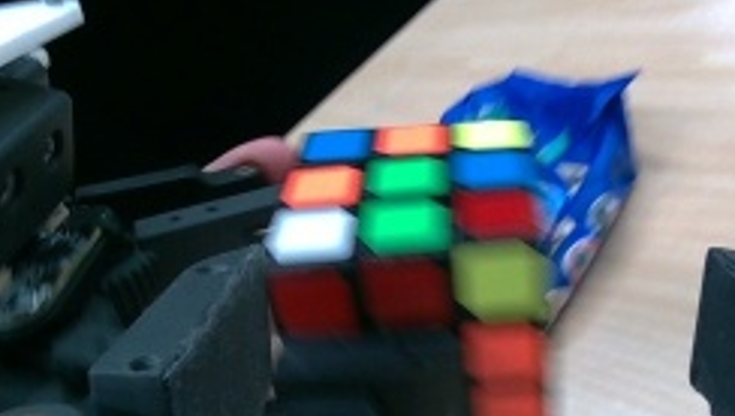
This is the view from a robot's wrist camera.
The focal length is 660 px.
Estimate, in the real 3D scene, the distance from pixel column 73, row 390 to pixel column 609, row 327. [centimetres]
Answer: 18.9 cm.
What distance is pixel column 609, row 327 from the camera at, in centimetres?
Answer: 24.8 cm.
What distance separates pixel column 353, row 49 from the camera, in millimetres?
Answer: 1272 mm.
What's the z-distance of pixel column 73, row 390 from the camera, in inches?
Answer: 5.9 in.
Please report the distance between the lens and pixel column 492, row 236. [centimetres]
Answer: 13.6 cm.
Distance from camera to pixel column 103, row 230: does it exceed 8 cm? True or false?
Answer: True.
